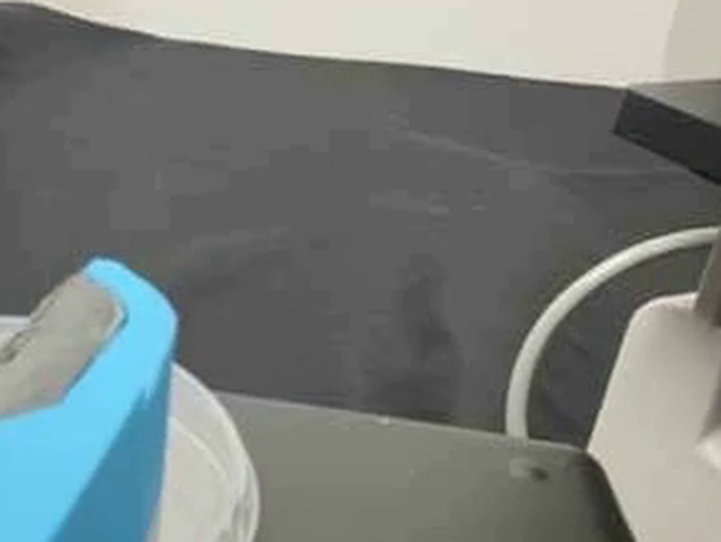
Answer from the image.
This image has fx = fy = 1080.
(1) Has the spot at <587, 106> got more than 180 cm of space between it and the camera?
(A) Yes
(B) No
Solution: B
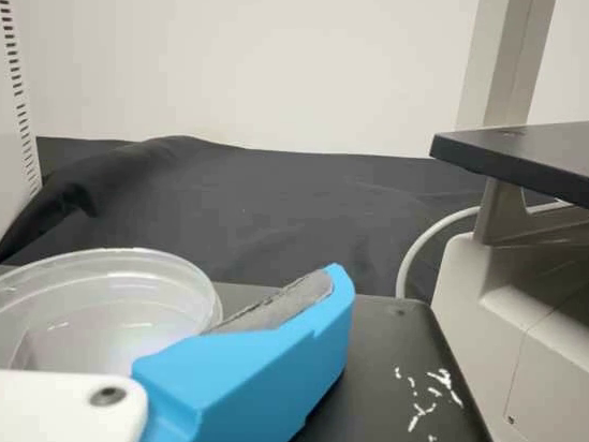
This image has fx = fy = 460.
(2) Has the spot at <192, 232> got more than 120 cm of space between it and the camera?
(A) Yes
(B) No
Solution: B
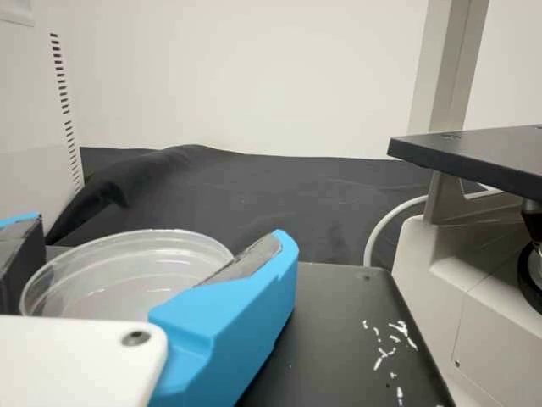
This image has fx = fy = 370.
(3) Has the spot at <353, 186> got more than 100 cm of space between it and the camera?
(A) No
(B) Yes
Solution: A
